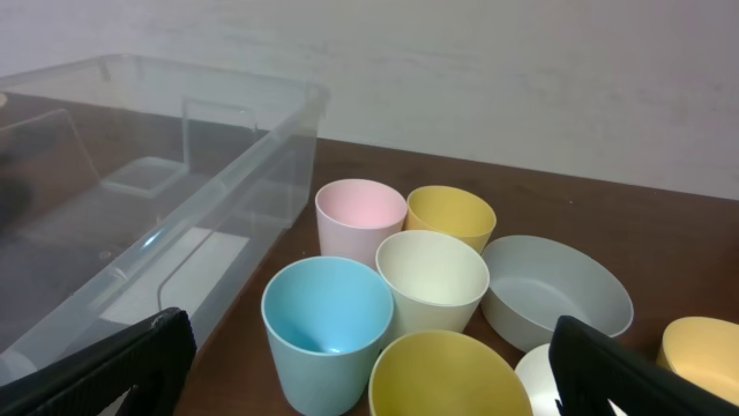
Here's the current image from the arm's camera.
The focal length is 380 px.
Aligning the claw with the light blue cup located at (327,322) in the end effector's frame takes 2.9 centimetres to the left and 12.1 centimetres down.
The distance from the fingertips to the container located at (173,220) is 13.3 centimetres.
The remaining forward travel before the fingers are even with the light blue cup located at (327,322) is 14.3 centimetres.
